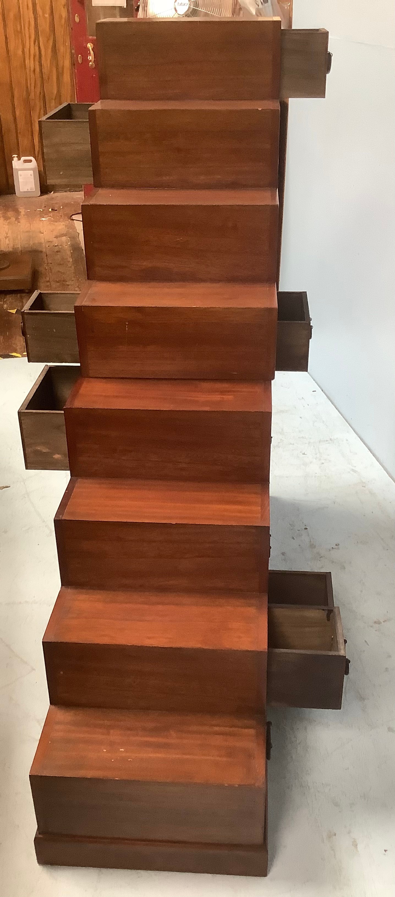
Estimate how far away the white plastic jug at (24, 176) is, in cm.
593.4
